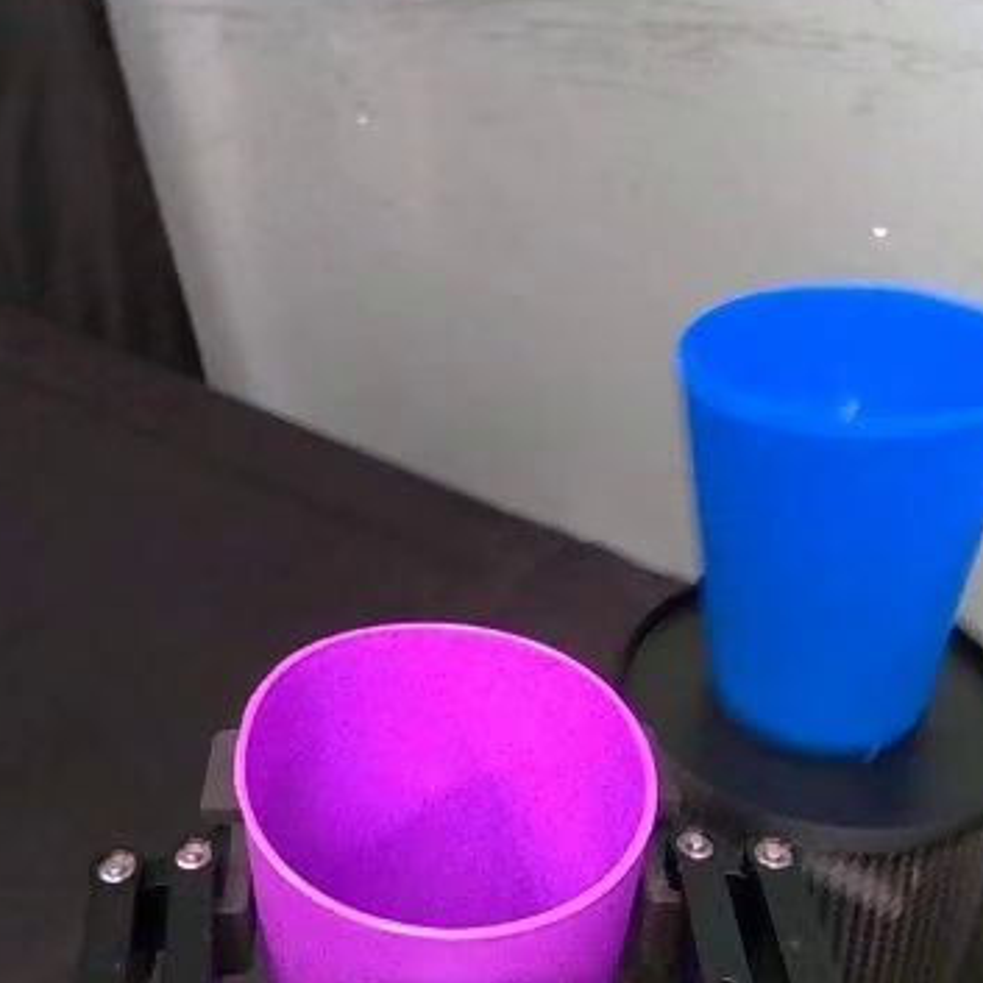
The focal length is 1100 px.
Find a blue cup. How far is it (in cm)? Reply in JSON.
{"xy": [861, 502], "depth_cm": 18.6}
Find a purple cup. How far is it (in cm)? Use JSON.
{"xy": [446, 783], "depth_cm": 16.4}
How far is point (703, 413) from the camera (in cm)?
20.2
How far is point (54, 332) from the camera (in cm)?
71.7
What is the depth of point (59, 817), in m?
0.356
